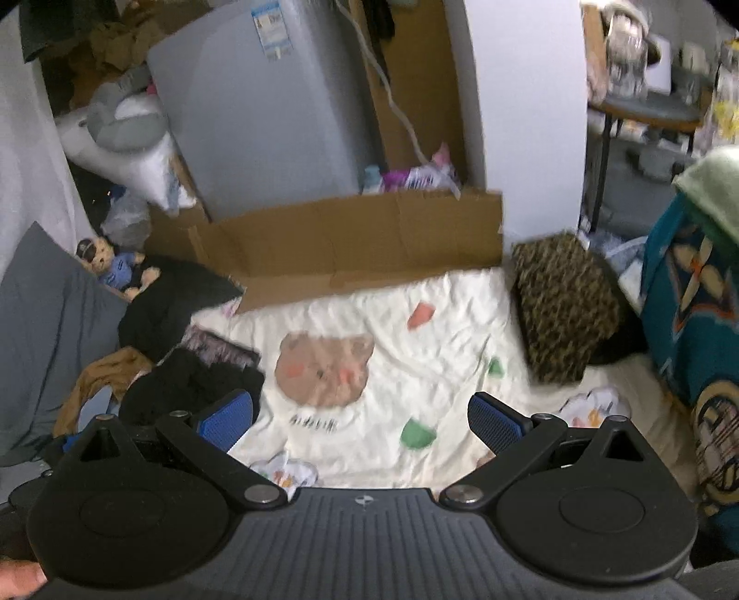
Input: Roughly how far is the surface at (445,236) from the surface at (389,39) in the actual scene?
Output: 59 cm
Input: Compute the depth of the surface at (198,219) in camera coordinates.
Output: 92 cm
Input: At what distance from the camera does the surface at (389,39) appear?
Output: 73 cm
